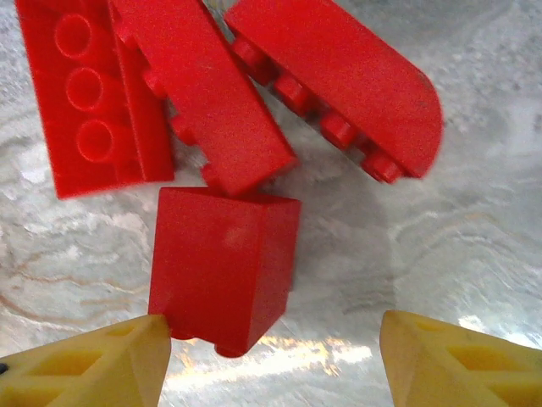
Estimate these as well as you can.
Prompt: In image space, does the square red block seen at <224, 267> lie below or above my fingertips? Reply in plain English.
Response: The square red block seen at <224, 267> appears above the fingertips in the photo.

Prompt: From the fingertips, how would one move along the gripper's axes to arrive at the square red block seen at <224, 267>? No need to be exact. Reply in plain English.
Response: Expressed in the hand's own frame, the displacement to the square red block seen at <224, 267> is 13 millimeters to the left, 21 millimeters up and 0 millimeters forward.

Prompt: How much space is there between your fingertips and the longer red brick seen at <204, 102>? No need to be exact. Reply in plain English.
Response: Measured at the fingertips, my distance to the longer red brick seen at <204, 102> is 65 millimeters.

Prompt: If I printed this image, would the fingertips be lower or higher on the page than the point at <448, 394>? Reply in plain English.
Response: In the image, the fingertips appear higher than the point at <448, 394>.

